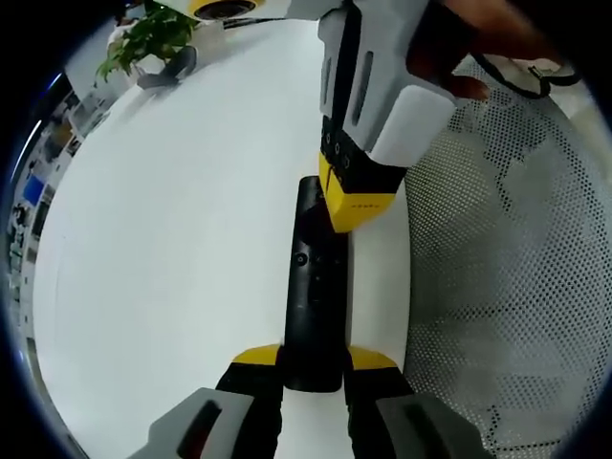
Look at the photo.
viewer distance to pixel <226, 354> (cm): 12.4
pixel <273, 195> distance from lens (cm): 16.4
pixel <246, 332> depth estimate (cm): 13.0
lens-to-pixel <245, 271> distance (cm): 14.4
